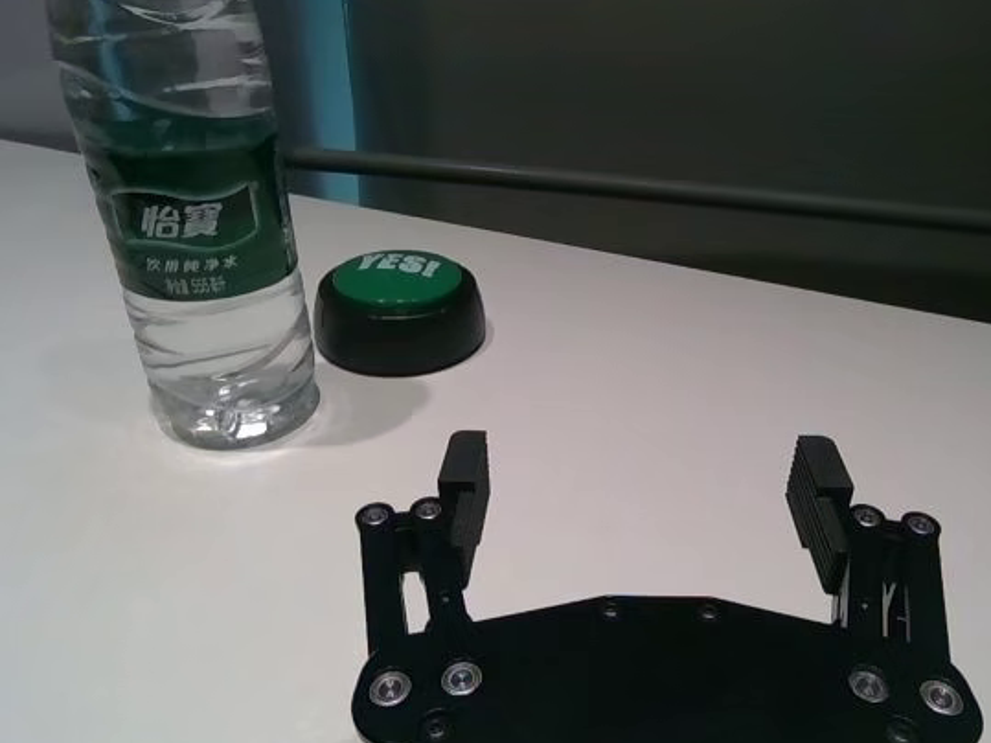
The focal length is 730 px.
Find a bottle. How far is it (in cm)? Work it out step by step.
Pixel: (153, 21)
Edges: (97, 195), (277, 150)
Apparent span = sqrt((277 - 97)**2 + (195 - 150)**2) = 186 px
Actual span ~ 5.8 cm
Depth = focal length * actual span / apparent span = 730 * 5.8 / 186 = 22.8 cm
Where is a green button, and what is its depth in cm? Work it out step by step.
Pixel: (401, 282)
Edges: (333, 280), (460, 280)
Apparent span = 460 - 333 = 127 px
Actual span ~ 5.9 cm
Depth = focal length * actual span / apparent span = 730 * 5.9 / 127 = 33.9 cm
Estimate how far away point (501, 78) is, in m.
0.825
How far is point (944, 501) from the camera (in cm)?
28.9
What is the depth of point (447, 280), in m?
0.350
